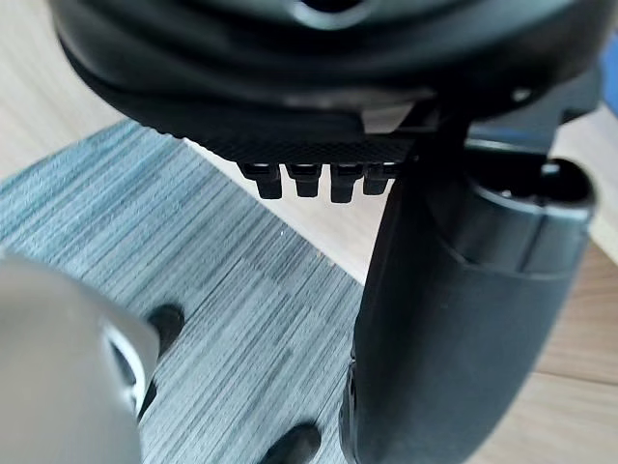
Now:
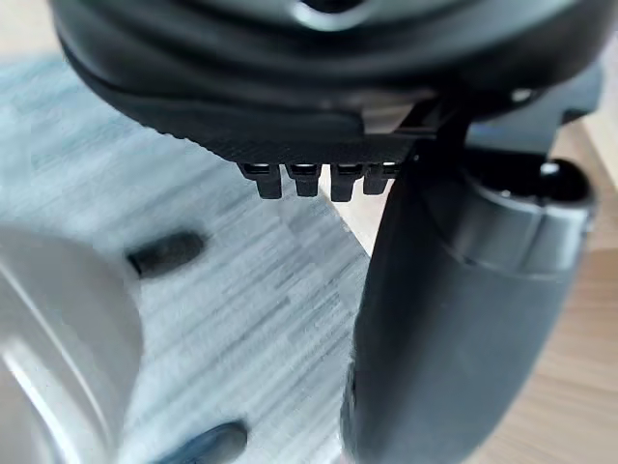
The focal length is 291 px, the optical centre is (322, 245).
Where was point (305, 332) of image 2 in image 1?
[316, 378]
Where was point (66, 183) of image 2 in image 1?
hidden
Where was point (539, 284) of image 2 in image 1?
on the gripper
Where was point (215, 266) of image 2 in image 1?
[209, 340]
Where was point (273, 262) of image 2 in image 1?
[266, 318]
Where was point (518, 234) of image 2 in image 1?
on the gripper
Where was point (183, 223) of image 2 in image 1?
[167, 308]
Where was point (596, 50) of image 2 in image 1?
on the gripper
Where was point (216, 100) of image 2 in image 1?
on the gripper
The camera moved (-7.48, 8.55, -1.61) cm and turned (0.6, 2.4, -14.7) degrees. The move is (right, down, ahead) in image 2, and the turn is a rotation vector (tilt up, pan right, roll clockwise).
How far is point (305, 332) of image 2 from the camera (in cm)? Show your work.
In image 1: (316, 378)
Lens distortion: small
Corrected for the turn = (316, 378) rotated by (-0.6, -2.4, 14.7) degrees = (270, 375)
Disparity in y = 375 - 332 = 43 px
Pixels from centre = 375 - 245 = 130 px
Depth = (focal length · move down - pixels from centre · move ahead) / disparity = (291 · 8.55 - 130 · (-1.61)) / 43 = (2488.05 - (-209.3)) / 43 = 2697.35 / 43 = 62.7 cm
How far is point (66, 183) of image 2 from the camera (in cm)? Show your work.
In image 1: hidden, so can't triangulate
Depth by eye ≈ 49.0 cm
